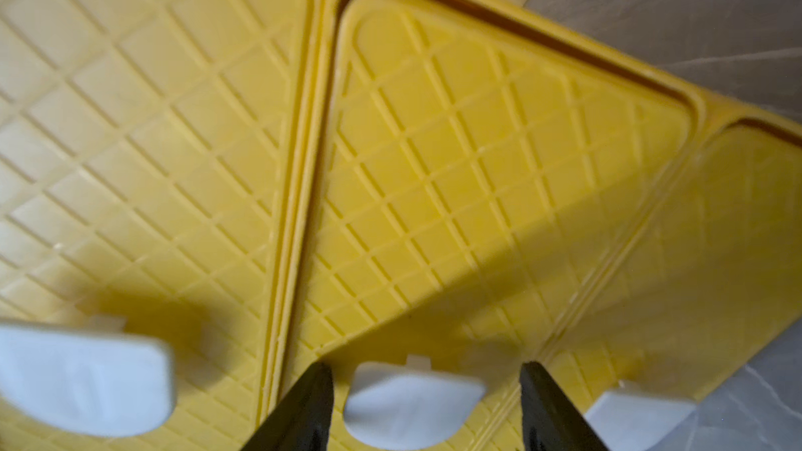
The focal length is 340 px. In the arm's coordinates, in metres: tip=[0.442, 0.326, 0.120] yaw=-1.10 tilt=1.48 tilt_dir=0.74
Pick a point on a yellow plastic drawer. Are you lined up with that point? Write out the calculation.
Yellow plastic drawer: at (123, 8)
Where the gripper would land if lowered vertically: (421, 379)
Error right in the picture ≈ 0.065 m (measured in the arm's xy plane; from this camera angle, the point appears left of the landing spot)
Error up in the picture ≈ 0.020 m
Picture right, in the arm's axes = (cos(yaw), sin(yaw)) = (cos(-1.10), sin(-1.10)) = (0.454, -0.891)
Picture up, in the arm's axes = (-sin(yaw), cos(yaw)) = (0.891, 0.454)
Move = error right × picture right + error up × picture up = 0.065 × (0.454, -0.891) + 0.020 × (0.891, 0.454) = (0.047, -0.049) m
Goal = tip + move = (0.442, 0.326) + (0.047, -0.049) = (0.489, 0.277) m
Distance to move = √(0.047² + (-0.049)²) = 0.068 m
Lined up (within 0.02 m)? 0.068 ≥ 0.02, so no
